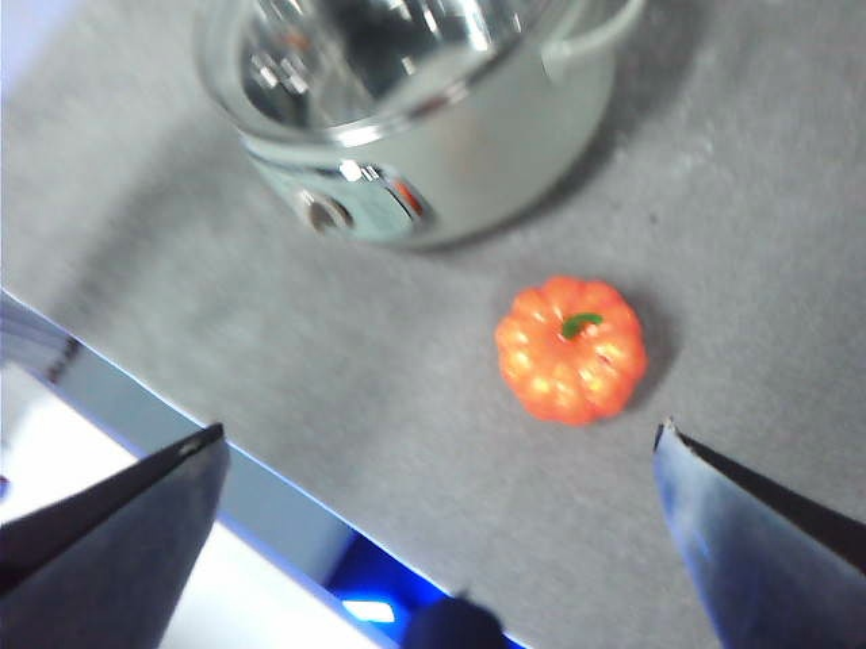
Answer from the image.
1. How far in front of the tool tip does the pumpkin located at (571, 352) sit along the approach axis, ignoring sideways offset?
Roughly 17.3 cm ahead of the tips.
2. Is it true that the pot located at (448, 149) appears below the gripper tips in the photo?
No.
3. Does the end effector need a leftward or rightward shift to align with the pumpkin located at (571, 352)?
Should be right.
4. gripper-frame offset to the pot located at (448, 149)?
It's 0.3 cm right, 4.1 cm up and 21.6 cm forward.
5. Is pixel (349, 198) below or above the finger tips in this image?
In the image, pixel (349, 198) is above the finger tips.
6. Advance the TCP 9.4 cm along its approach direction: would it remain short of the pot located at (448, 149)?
Yes
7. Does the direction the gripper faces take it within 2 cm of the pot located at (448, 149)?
No
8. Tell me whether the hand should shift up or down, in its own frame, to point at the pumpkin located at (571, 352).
The gripper should go down.
